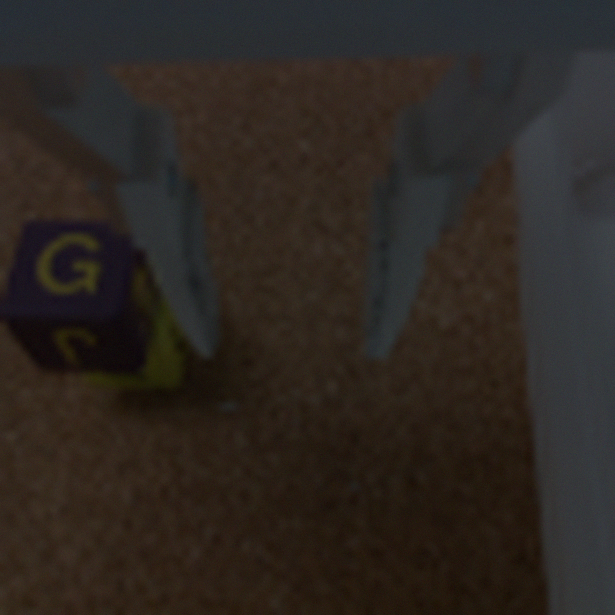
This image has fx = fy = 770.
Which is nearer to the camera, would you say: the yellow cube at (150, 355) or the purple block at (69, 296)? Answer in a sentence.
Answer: That's the purple block.
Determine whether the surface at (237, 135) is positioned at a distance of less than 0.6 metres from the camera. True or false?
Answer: True
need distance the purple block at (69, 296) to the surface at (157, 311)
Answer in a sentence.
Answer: I get 0.039 metres.
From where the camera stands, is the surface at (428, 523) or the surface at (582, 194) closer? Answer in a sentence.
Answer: The nearer one is the surface at (428, 523).
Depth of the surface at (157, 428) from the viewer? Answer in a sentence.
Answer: It's about 0.277 metres away.
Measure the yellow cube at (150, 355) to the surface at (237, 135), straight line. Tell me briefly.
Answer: Around 0.134 metres.
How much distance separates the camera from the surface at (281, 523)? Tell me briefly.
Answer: Estimated at 0.259 metres.
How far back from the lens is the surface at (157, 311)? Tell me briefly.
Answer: About 0.256 metres from the camera.
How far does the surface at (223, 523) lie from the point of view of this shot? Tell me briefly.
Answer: Approximately 0.259 metres.
